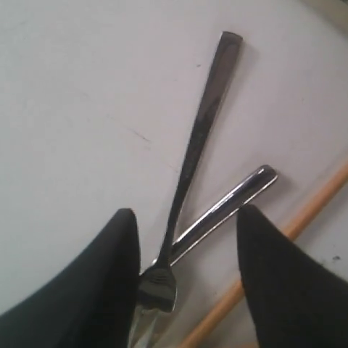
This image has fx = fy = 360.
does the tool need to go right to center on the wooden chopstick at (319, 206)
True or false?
True
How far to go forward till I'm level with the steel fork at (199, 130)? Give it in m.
0.057 m
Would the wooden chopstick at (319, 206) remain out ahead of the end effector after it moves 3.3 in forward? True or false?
False
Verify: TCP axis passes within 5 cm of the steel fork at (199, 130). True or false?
True
